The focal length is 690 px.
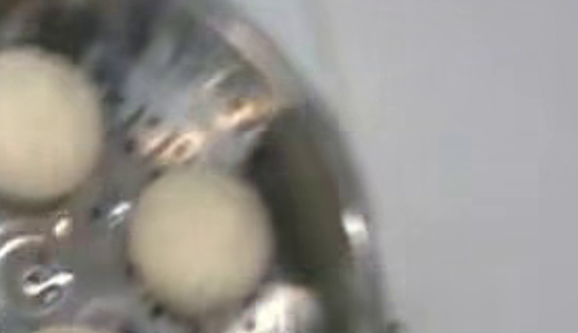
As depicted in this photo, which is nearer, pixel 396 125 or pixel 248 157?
pixel 248 157

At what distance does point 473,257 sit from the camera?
669 mm

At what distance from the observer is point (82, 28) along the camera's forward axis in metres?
0.36

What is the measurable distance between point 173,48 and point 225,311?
140mm

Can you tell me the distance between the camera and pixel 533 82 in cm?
80.8

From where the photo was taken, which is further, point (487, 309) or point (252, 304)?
point (487, 309)

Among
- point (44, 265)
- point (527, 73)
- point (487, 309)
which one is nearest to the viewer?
point (44, 265)

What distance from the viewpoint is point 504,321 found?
0.66 meters

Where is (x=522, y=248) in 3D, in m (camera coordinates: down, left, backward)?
(0.081, -0.216, -0.702)

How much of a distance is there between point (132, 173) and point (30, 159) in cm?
6.6

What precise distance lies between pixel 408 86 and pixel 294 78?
1.176 ft

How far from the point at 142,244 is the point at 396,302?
1.064 feet

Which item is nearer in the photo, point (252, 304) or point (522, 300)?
point (252, 304)

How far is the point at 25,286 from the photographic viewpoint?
1.004 ft

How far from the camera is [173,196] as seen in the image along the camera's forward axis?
13.43 inches

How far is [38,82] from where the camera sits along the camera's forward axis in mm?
315

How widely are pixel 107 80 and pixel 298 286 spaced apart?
150mm

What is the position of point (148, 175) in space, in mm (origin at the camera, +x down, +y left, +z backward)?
(5, 76, -365)

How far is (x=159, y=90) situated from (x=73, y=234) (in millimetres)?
93

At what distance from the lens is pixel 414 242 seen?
25.11 inches

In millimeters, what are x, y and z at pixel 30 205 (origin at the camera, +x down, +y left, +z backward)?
(18, 126, -319)

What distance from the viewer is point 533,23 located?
82.8cm

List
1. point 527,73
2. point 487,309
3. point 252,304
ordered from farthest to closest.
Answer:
point 527,73
point 487,309
point 252,304
